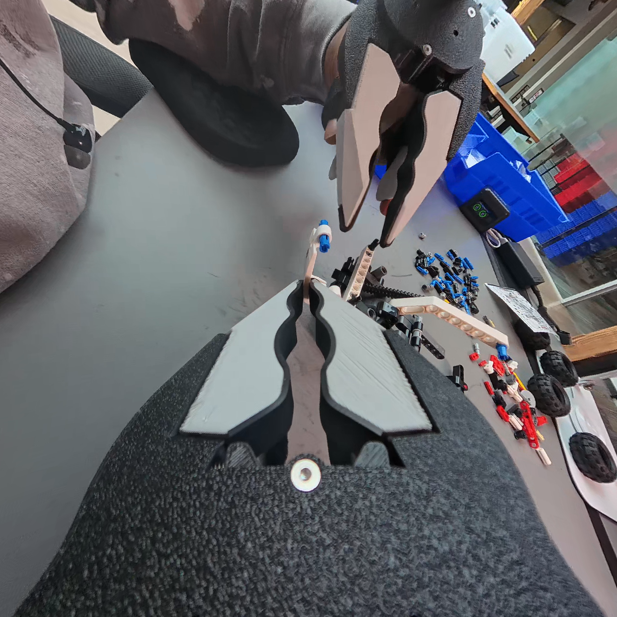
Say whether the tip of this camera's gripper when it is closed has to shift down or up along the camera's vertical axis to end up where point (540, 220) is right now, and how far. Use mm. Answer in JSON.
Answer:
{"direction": "up", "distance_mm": 189}

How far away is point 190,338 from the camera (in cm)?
16.4

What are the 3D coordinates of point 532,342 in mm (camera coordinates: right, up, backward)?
(353, -53, -408)

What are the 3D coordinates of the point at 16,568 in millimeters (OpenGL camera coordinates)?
(-109, -97, -97)

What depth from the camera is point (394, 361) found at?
83 millimetres

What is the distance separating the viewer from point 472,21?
6.26 inches

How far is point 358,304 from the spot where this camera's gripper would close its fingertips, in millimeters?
44

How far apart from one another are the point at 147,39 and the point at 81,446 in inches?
13.12

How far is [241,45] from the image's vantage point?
229 millimetres

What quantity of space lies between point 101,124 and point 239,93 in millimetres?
141

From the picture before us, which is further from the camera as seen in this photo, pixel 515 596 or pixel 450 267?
pixel 450 267

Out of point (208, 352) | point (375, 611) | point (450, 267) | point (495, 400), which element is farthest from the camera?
point (450, 267)

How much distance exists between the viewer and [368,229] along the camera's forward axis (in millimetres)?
332

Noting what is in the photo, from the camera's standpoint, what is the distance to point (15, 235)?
122 mm

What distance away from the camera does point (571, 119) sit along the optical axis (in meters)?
4.006

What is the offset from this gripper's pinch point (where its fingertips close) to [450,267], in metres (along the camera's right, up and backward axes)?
(0.222, 0.050, -0.253)

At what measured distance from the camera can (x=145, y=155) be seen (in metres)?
0.207

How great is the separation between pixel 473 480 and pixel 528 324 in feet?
1.476

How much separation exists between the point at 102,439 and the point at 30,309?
7.5cm

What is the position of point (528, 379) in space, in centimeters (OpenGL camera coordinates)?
(31.8, -10.3, -37.5)

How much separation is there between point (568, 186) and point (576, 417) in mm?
5363

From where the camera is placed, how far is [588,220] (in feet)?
11.831

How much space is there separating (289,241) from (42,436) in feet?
0.675

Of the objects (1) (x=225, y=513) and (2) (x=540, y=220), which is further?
(2) (x=540, y=220)

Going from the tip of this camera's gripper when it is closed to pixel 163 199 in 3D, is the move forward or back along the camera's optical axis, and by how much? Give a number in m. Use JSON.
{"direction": "forward", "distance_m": 0.046}

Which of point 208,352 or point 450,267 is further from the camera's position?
point 450,267

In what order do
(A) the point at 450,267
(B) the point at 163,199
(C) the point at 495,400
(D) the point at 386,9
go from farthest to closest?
(A) the point at 450,267 > (C) the point at 495,400 > (B) the point at 163,199 > (D) the point at 386,9
